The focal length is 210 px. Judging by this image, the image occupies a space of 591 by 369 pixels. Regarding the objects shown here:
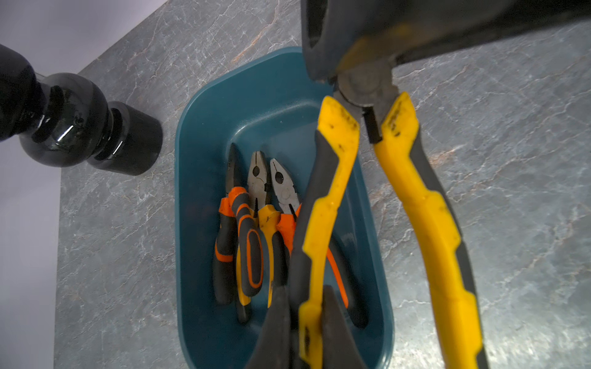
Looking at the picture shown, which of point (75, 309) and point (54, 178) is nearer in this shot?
point (75, 309)

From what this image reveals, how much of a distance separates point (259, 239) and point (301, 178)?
71 millimetres

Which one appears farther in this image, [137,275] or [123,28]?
[123,28]

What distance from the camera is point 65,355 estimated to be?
309mm

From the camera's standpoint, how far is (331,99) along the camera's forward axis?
0.07m

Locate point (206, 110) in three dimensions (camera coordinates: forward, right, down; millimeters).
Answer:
(215, -96, -70)

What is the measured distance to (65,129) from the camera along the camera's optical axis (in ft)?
0.73

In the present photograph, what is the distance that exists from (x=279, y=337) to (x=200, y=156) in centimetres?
20.2

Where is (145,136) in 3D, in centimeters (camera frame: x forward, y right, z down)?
(28.9, -21.3, -5.9)

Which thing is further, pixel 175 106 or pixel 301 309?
pixel 175 106

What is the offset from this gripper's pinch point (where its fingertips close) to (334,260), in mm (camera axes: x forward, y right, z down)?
(87, 32, 14)

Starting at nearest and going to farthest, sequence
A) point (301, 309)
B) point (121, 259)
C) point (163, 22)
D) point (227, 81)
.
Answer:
1. point (301, 309)
2. point (227, 81)
3. point (121, 259)
4. point (163, 22)

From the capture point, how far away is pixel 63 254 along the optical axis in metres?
0.35

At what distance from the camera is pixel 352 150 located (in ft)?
0.24

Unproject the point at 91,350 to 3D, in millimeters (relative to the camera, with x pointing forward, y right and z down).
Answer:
(291, -290, 222)

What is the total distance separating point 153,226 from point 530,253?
397 millimetres

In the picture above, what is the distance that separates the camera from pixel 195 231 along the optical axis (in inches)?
7.69

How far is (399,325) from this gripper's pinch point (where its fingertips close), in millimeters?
129

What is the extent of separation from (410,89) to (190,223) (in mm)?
241

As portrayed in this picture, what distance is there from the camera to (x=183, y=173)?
0.20 meters

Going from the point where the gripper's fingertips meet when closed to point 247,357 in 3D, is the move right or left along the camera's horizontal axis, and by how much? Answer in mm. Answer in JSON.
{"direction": "left", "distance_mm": 44}

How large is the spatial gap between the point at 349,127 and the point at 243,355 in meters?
0.20

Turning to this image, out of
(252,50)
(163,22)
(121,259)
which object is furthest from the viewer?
(163,22)

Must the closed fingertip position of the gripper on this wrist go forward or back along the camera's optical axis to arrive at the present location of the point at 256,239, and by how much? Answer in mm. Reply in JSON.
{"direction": "forward", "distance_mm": 89}

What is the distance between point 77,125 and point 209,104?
151 millimetres

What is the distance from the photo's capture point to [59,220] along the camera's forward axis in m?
0.37

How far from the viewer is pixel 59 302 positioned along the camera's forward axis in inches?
13.12
